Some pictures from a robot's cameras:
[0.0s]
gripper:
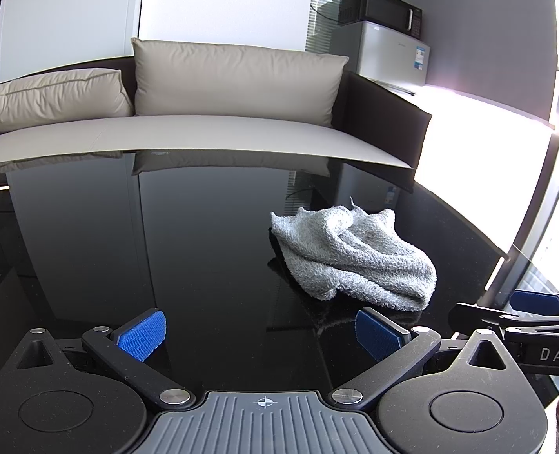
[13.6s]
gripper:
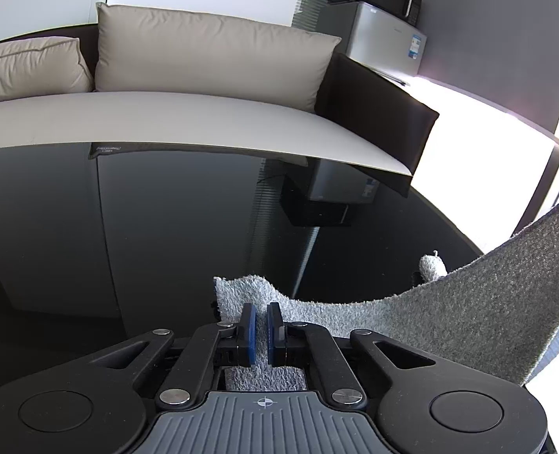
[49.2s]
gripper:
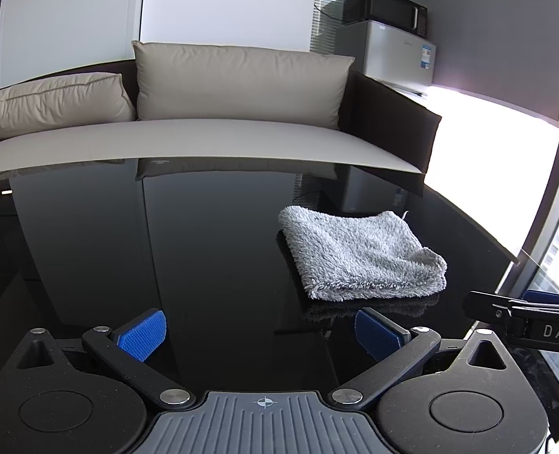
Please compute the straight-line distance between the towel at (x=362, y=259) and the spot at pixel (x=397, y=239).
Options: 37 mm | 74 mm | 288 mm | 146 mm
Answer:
74 mm
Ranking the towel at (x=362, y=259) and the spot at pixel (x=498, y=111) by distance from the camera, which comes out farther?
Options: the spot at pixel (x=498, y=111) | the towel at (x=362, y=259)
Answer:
the spot at pixel (x=498, y=111)
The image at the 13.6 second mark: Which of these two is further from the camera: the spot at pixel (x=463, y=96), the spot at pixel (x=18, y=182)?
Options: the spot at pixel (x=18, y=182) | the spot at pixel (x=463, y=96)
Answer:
the spot at pixel (x=463, y=96)
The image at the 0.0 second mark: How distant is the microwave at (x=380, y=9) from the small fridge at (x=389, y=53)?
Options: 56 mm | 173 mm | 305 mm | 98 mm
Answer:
305 mm
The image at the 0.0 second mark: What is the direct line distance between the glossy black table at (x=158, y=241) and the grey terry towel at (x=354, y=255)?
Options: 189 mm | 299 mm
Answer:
189 mm
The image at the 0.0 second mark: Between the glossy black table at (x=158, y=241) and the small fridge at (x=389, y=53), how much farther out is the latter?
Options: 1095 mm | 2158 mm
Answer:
1095 mm
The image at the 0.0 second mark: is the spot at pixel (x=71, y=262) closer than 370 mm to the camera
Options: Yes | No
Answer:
Yes
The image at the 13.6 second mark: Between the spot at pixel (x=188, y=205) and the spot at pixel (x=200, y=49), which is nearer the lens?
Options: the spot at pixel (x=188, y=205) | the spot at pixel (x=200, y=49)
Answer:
the spot at pixel (x=188, y=205)
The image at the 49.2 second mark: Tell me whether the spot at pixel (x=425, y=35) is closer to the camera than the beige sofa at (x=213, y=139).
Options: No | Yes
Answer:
No
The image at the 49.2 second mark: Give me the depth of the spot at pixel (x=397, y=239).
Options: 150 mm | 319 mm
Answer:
319 mm
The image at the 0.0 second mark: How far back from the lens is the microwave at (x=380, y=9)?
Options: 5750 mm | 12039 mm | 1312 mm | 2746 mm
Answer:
1312 mm
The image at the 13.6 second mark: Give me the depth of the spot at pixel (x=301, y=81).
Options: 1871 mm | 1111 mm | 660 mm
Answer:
1111 mm
